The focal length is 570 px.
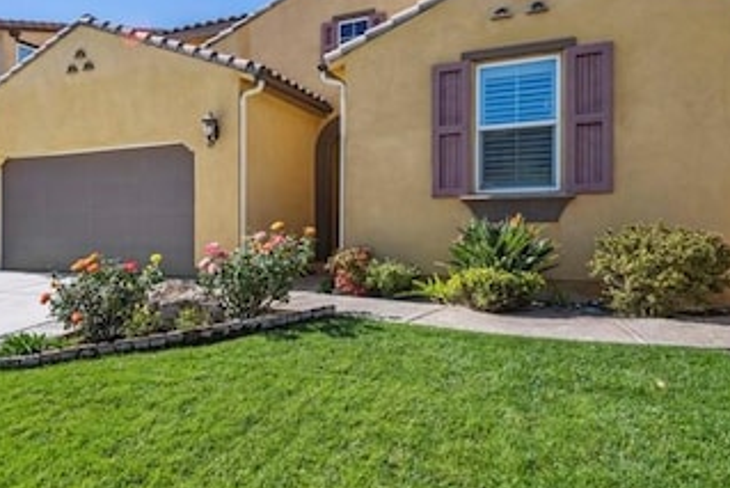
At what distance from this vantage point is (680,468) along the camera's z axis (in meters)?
3.76

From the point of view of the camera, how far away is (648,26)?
811 cm

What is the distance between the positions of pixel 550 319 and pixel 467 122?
3281 millimetres

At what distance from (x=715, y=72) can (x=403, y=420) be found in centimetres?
669

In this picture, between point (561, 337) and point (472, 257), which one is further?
point (472, 257)

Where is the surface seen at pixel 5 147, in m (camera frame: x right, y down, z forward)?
(-8.43, -2.25, 12.35)

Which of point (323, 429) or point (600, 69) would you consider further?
point (600, 69)

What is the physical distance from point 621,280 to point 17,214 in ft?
40.7

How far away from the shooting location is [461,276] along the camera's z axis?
26.4 feet

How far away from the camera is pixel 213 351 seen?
229 inches

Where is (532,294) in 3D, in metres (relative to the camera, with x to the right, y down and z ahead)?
(2.14, 0.60, 8.02)

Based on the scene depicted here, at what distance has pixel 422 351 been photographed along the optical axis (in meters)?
5.78

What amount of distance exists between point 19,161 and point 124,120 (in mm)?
3470

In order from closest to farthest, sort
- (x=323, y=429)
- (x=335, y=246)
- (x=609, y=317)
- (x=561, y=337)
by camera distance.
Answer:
(x=323, y=429) < (x=561, y=337) < (x=609, y=317) < (x=335, y=246)

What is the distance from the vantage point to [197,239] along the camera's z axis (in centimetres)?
1081

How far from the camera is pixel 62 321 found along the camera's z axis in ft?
21.6

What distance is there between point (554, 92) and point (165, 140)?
23.3 ft

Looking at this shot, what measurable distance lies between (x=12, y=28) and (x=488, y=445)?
17.9 m

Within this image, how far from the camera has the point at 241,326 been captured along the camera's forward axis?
6.51 meters

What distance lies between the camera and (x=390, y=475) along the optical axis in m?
3.62

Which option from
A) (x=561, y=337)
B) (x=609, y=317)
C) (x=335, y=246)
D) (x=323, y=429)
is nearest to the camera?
(x=323, y=429)

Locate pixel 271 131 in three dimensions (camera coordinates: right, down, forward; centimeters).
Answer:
(-189, -225, 1096)

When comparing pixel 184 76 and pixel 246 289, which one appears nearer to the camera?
pixel 246 289
